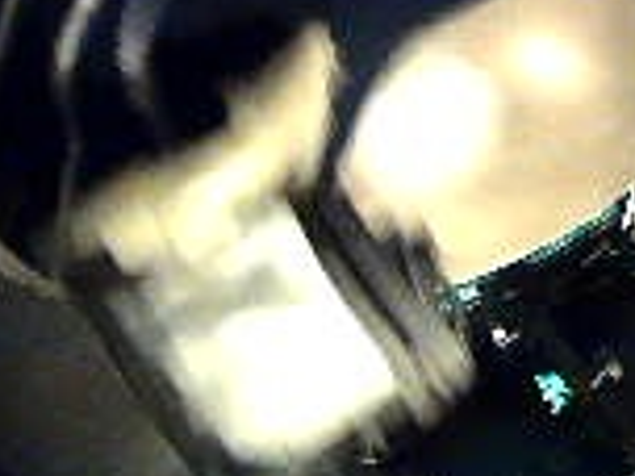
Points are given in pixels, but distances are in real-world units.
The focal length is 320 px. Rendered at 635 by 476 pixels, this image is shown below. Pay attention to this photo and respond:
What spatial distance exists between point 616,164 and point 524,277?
0.173 metres

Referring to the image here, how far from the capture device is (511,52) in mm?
69

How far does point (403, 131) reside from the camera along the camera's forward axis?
0.083 meters

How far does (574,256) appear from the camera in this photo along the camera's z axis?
0.265 meters

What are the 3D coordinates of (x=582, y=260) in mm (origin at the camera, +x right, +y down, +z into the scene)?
(271, 49, 273)

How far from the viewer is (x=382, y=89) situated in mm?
75

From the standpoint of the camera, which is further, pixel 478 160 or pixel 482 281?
pixel 482 281

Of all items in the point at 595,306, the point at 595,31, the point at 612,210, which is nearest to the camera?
the point at 595,31

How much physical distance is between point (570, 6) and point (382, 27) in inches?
2.61

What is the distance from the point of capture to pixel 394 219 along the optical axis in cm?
10.3

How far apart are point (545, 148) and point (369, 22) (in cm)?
8.2

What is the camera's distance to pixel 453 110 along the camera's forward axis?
0.262ft

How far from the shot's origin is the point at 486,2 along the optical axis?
2.31 inches

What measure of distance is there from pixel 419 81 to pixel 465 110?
19mm

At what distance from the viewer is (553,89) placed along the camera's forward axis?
0.078m

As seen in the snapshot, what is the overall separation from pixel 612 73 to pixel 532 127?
47 mm

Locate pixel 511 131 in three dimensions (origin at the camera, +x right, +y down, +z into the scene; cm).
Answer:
(6.3, -3.2, 8.7)

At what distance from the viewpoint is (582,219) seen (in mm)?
126

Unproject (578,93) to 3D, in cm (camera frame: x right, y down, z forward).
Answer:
(9.3, -4.6, 8.0)

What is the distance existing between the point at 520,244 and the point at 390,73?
10.1 cm

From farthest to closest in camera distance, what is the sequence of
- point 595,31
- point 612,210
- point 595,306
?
point 595,306 > point 612,210 > point 595,31

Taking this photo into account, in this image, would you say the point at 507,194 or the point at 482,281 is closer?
the point at 507,194
